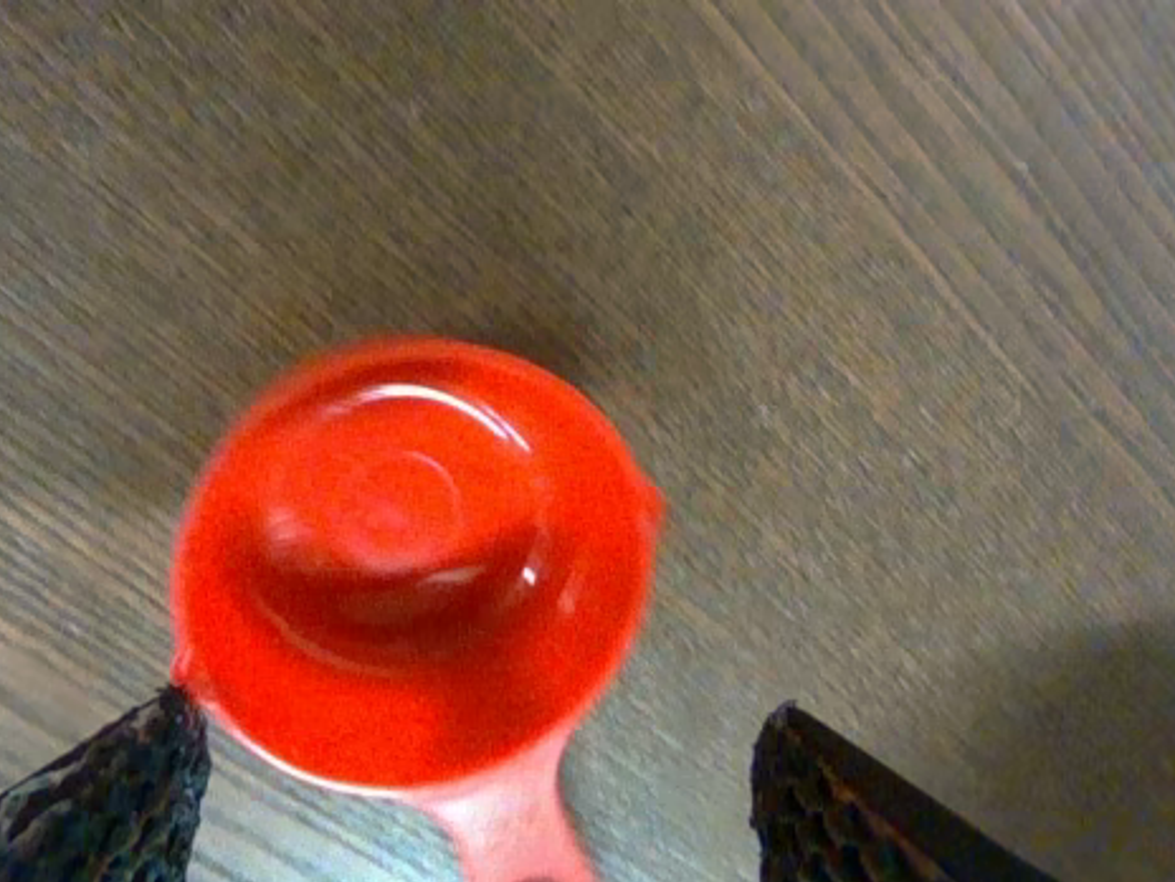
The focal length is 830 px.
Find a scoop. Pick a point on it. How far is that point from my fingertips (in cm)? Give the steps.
Where the fingertips would meet: at (486, 749), depth ≈ 9.5 cm
Scoop: at (411, 561), depth ≈ 12.4 cm
Forward = object depth - fingertip depth = 12.4 - 9.5 = 2.9 cm
Right of the fingertips ≈ -1.2 cm
Down from the fingertips ≈ -1.8 cm
Distance = sqrt(forward^2 + right^2 + down^2) = sqrt(2.9^2 + (-1.2)^2 + (-1.8)^2) = 3.6 cm
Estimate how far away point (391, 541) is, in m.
0.123
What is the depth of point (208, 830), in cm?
12.8
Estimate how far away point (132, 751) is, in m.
0.083
